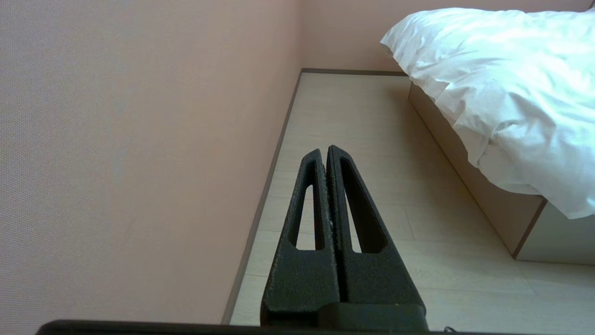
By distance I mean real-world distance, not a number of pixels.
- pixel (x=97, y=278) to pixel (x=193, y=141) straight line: 26.8 centimeters
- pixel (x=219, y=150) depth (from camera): 65.4 centimeters
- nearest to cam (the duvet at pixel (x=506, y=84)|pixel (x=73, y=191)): Pixel (x=73, y=191)
